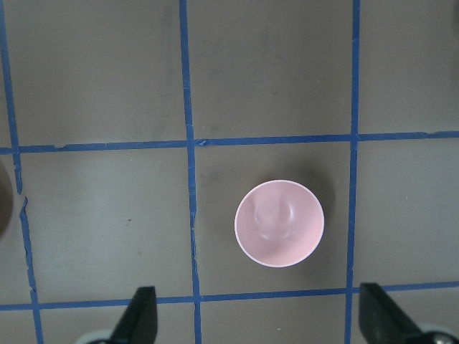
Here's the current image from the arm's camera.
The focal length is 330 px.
| fingertip distance (the bowl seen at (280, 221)) | 0.34 meters |
